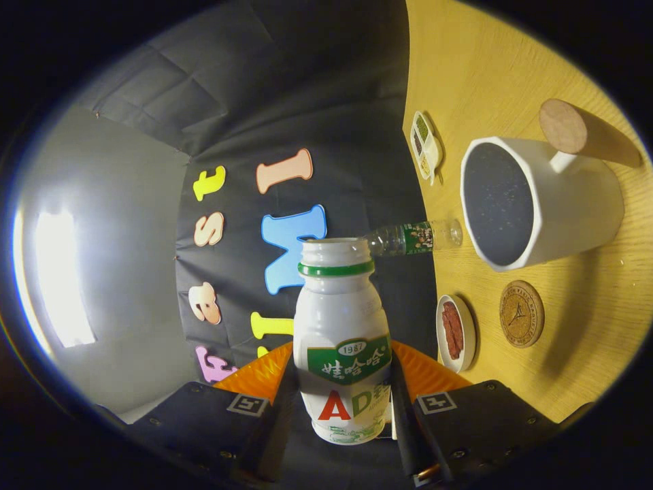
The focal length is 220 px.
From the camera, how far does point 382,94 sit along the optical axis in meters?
0.75

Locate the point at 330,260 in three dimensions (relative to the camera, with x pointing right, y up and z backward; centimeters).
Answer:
(0.2, -0.7, -9.5)

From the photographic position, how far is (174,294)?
1122 mm

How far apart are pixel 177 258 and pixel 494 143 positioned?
1368mm

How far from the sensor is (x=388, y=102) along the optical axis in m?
0.78

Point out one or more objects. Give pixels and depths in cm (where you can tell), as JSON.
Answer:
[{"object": "small clear plastic bottle", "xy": [415, 238]}, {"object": "wooden table", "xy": [591, 353]}, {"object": "round cork coaster", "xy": [521, 314], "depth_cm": 17.6}, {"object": "white cup", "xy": [540, 205]}, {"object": "little white dish", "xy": [456, 331], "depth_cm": 39.0}, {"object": "white juice bottle", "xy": [343, 320], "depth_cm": 9.4}]

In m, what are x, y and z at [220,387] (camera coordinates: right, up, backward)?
(-0.051, -0.073, -0.073)

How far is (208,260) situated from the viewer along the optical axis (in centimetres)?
98.1

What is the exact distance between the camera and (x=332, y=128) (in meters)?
0.89

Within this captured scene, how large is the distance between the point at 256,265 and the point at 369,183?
58.8cm

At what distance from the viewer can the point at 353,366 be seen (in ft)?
0.29

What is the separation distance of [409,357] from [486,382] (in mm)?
51

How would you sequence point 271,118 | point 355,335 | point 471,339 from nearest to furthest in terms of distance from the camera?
point 355,335 < point 471,339 < point 271,118

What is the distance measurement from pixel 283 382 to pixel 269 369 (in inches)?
0.48

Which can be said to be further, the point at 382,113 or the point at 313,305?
the point at 382,113

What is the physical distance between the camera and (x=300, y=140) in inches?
36.42

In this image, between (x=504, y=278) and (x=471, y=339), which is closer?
(x=504, y=278)

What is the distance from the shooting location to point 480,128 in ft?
0.73
